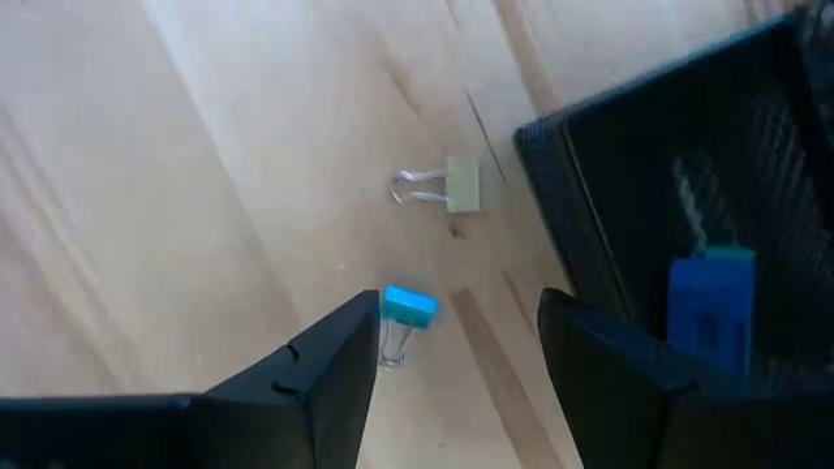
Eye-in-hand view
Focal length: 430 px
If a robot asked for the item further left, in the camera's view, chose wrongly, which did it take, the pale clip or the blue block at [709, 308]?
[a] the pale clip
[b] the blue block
b
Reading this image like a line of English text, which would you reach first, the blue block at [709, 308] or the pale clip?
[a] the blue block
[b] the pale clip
b
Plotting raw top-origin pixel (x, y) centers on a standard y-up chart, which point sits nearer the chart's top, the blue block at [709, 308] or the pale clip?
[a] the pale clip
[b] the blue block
b
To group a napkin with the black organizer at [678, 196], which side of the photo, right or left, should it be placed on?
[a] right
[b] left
a
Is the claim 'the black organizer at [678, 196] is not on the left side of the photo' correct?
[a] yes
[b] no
a
